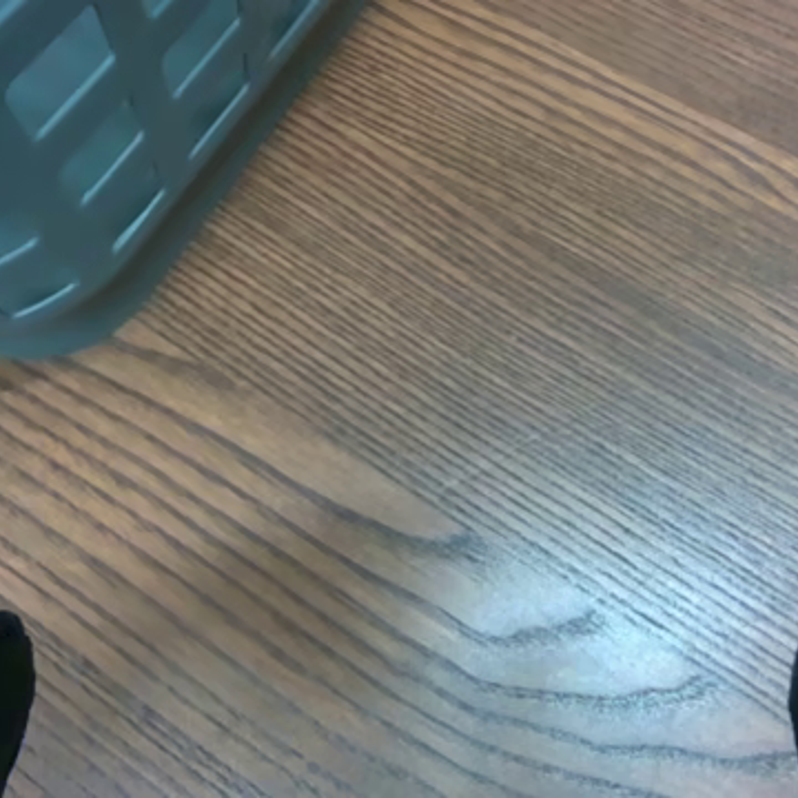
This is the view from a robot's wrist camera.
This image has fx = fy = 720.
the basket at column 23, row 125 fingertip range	4 inches
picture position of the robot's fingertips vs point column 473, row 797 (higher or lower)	higher
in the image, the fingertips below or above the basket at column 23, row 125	below
